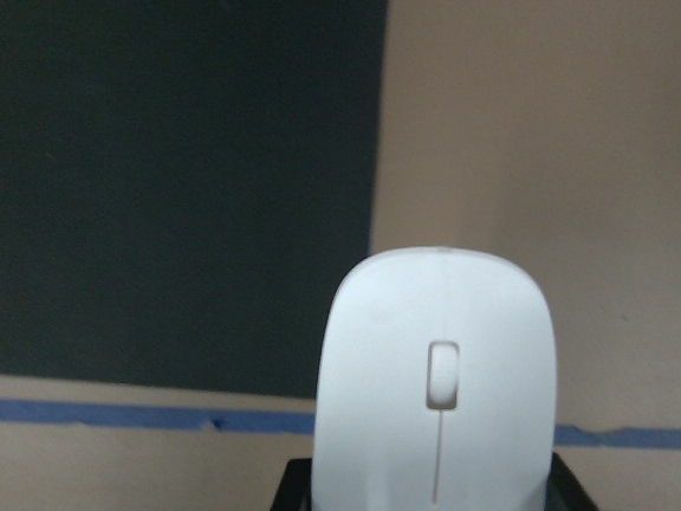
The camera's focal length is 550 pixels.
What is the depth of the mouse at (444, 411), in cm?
13.2
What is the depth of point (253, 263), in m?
0.225
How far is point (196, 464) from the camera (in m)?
0.236
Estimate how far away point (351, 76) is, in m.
0.220
